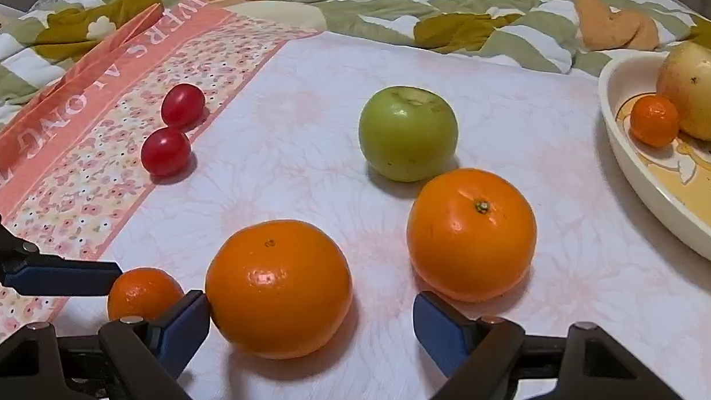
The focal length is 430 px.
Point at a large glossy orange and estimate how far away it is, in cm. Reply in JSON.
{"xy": [278, 282], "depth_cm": 15.0}
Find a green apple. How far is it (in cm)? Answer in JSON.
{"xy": [409, 131], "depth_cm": 20.2}
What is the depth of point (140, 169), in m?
0.28
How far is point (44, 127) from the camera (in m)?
0.33
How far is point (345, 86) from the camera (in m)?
0.30
